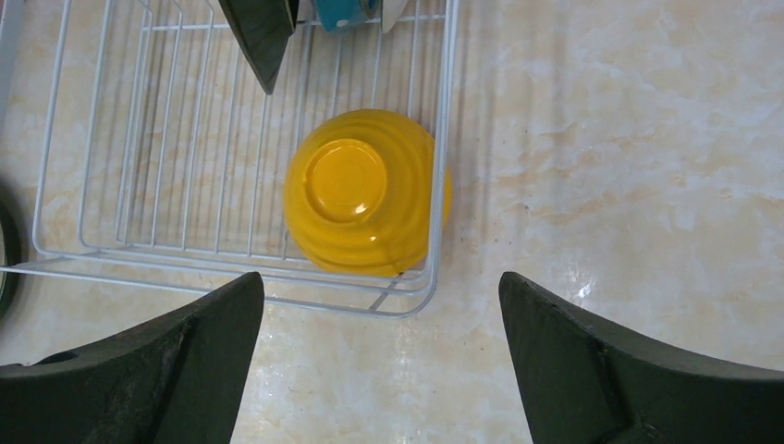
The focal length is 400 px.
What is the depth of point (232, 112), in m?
0.356
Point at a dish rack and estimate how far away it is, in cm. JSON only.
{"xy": [172, 142], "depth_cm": 36.7}
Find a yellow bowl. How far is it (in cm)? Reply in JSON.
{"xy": [361, 168], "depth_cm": 24.8}
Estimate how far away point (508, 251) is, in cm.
29.6
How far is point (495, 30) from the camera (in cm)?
31.3
